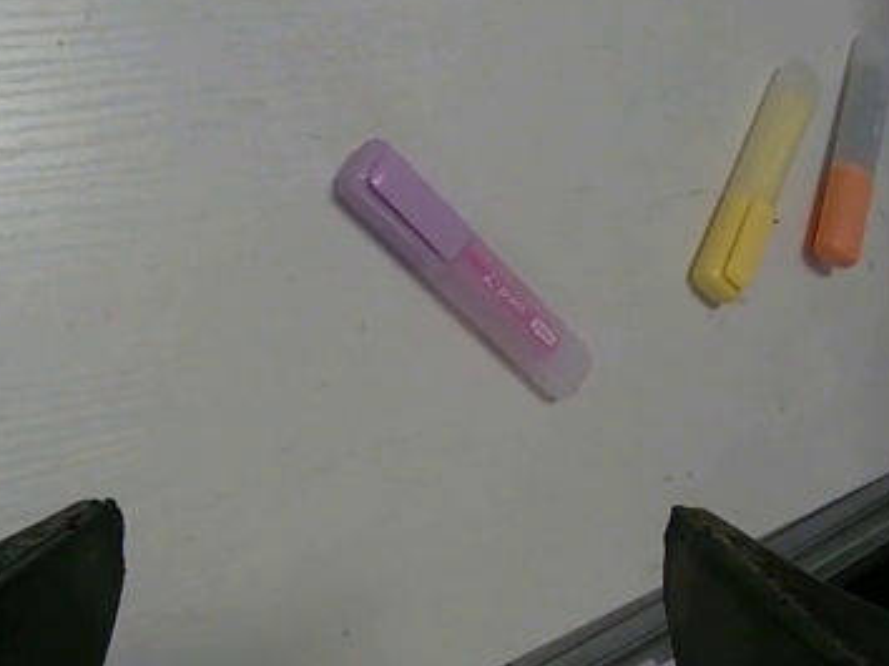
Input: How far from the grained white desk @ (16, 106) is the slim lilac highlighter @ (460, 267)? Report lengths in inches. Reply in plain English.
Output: Around 5.6 in.
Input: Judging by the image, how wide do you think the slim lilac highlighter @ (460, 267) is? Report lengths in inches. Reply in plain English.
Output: About 0.9 in, judging by the image.
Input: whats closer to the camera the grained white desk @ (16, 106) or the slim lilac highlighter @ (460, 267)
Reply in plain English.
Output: That's the grained white desk.
